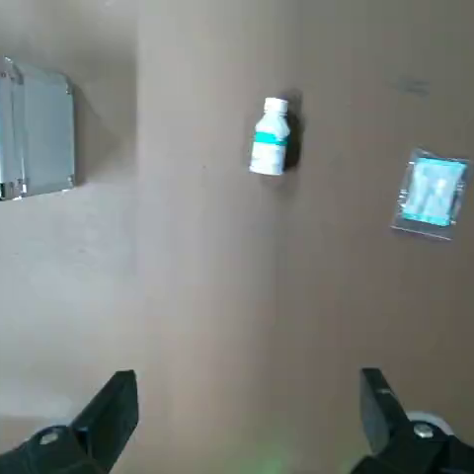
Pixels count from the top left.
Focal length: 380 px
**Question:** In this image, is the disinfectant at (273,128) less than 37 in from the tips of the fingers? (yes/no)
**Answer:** Yes

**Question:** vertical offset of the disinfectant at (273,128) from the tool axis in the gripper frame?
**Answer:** Up: 6.2 in

